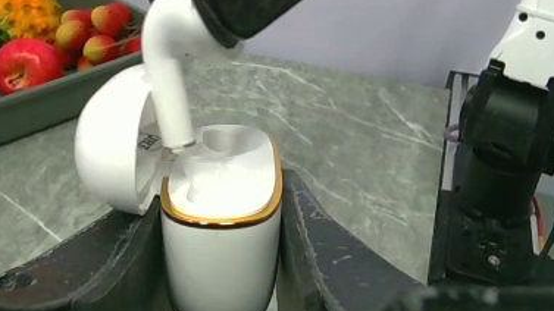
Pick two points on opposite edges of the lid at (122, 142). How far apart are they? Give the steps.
True size ≈ 1.6 cm
Endpoints: (75, 154), (159, 134)
Size in the image = √((159 − 75)² + (154 − 134)²) = 86 px
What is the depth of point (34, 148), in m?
0.604
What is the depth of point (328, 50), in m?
0.836
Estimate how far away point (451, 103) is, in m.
0.723
